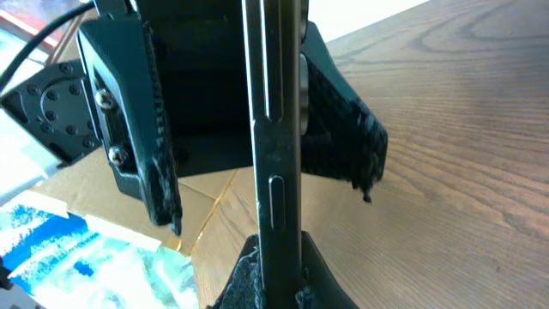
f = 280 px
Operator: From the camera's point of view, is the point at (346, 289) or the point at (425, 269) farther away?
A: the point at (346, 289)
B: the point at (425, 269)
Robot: A
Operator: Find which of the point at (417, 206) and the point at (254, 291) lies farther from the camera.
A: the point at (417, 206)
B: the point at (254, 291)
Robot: A
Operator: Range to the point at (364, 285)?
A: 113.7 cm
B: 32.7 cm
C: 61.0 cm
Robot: B
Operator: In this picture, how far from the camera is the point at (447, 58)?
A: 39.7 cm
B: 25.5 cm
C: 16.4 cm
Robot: A
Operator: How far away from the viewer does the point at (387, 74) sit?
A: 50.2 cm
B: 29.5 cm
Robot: A
